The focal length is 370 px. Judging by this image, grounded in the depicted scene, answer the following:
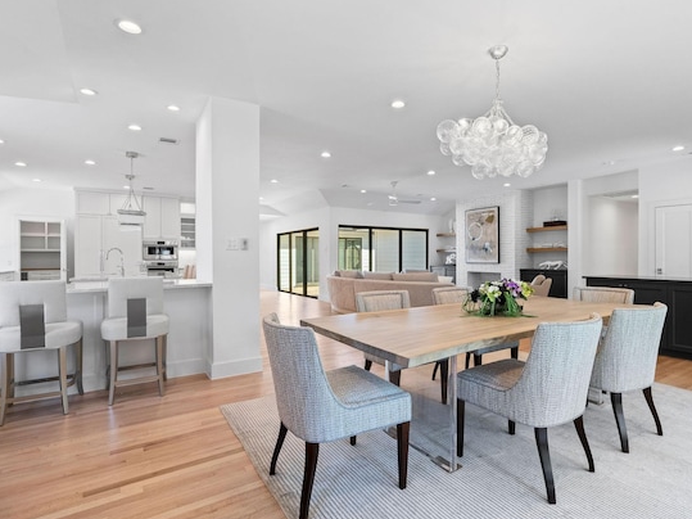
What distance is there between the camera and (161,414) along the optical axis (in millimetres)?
2878

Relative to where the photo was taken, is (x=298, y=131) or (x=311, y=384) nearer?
(x=311, y=384)

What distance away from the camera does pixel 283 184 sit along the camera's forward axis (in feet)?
26.3

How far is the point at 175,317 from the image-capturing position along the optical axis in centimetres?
372

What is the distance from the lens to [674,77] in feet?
9.54

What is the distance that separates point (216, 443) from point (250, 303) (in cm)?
153

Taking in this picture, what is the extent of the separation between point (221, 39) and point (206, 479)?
8.81 feet

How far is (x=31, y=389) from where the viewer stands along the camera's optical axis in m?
3.19

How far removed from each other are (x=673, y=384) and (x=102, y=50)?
215 inches

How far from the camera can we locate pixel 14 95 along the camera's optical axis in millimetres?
3489

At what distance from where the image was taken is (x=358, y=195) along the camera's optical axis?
936 cm

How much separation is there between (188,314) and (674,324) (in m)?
5.41

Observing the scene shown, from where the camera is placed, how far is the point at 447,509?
1.71m

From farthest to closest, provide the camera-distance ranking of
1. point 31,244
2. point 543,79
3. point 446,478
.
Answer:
point 31,244, point 543,79, point 446,478

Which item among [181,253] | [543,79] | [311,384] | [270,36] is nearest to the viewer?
[311,384]

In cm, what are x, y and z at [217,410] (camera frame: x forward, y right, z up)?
(293, -97, -116)

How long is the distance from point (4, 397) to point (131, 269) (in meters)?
5.51

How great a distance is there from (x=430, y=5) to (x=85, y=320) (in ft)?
12.0

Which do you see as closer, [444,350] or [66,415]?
[444,350]

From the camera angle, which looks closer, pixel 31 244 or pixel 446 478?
pixel 446 478

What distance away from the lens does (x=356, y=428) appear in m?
1.73

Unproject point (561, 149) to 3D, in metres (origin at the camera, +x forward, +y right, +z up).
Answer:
(5.03, 3.02, 1.53)

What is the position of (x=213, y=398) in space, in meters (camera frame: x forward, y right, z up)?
(3.16, -1.08, -1.15)
